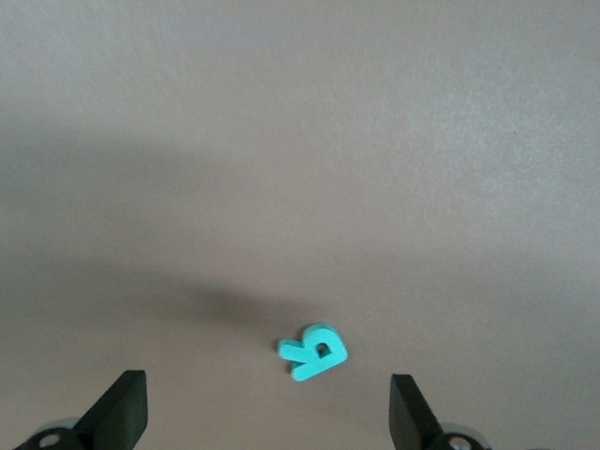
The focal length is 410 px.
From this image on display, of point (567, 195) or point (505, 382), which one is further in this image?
point (505, 382)

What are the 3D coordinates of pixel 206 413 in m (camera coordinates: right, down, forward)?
(-0.057, 0.115, 0.247)

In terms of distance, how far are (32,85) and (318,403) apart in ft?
0.77

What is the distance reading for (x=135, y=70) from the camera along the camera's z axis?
209 millimetres

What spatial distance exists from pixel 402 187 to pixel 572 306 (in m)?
0.13

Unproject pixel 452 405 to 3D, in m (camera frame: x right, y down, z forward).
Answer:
(0.095, 0.113, 0.253)

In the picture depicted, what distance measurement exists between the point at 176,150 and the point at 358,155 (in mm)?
96

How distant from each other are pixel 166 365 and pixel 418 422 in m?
0.17

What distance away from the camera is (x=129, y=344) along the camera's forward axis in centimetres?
23.7

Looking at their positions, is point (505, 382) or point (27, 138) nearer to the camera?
point (27, 138)

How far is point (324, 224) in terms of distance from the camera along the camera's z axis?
22.8cm

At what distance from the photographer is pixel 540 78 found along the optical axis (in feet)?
0.71

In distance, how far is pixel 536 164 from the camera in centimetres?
22.6

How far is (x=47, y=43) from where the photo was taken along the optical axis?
20.5 cm

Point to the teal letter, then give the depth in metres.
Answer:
(313, 351), 0.234 metres

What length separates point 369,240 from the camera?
0.757 ft

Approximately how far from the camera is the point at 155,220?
0.734 feet

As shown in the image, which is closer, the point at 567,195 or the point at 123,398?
the point at 123,398
